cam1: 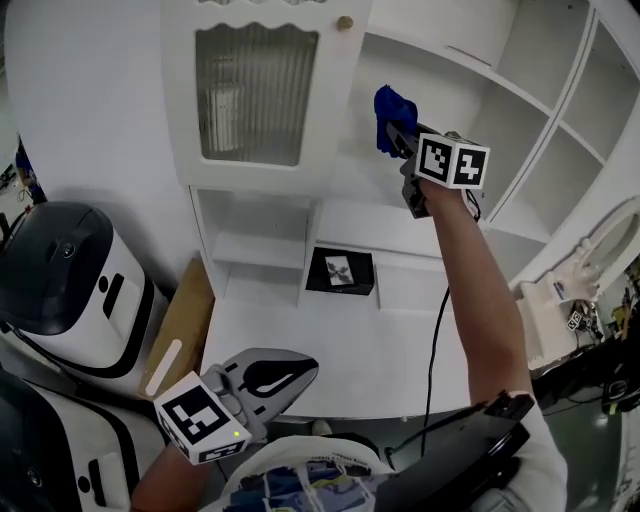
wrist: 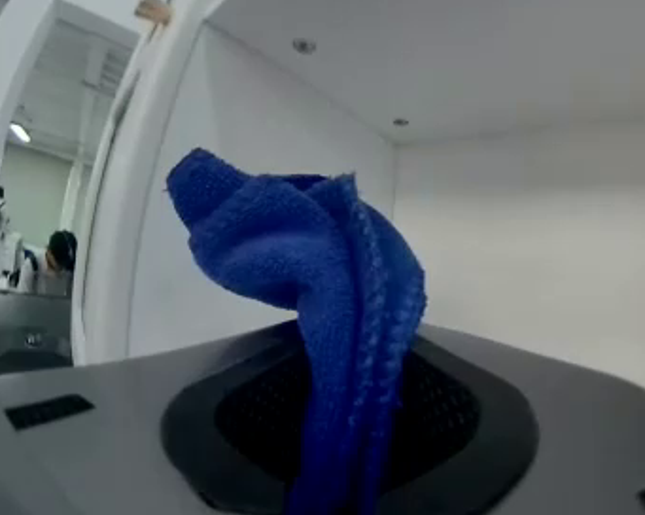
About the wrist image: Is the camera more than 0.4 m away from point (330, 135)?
nope
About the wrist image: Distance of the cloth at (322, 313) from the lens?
Around 0.085 m.
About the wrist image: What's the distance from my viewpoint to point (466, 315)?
0.253 m, roughly.
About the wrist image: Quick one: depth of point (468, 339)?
I'd say 0.088 m.
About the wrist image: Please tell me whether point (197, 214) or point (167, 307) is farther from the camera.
That would be point (167, 307).
